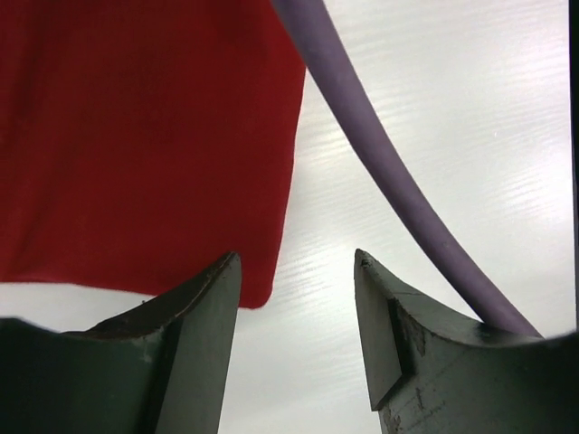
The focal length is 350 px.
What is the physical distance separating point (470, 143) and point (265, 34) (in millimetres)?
136

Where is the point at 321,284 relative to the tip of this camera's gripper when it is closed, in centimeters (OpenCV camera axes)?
(1.6, 2.2, 6.9)

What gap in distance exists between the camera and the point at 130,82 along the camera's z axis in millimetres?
171

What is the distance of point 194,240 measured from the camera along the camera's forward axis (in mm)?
196

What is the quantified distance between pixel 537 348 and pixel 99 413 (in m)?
0.06

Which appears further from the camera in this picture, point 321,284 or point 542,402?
point 321,284

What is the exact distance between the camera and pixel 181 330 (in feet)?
0.25

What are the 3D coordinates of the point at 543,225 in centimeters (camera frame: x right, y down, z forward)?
(16.8, 0.5, 23.6)

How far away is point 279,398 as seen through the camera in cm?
23.3

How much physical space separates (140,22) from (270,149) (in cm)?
8.6

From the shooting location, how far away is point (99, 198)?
182 millimetres

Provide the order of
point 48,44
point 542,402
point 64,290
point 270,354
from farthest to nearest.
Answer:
point 270,354
point 64,290
point 48,44
point 542,402

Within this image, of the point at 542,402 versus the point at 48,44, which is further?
the point at 48,44

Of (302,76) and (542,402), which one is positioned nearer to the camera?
(542,402)

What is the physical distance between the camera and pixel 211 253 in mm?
199

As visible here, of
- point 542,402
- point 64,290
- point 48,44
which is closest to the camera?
point 542,402

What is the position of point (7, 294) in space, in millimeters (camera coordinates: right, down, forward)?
(-155, 41, 189)

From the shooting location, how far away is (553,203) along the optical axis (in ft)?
0.77

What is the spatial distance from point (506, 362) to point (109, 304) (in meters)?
0.21

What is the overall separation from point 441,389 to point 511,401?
17mm

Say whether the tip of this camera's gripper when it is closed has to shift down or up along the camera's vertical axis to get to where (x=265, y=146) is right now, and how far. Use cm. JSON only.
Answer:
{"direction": "up", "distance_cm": 5.7}

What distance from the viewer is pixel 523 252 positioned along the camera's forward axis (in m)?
0.24

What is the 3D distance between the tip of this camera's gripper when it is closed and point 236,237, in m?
0.06

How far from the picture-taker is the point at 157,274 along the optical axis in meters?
0.20

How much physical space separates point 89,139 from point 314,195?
120 mm

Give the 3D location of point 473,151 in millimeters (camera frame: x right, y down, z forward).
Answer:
(110, -41, 215)

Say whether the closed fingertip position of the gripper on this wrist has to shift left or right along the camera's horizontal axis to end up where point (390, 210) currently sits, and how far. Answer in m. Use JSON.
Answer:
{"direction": "right", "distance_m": 0.057}
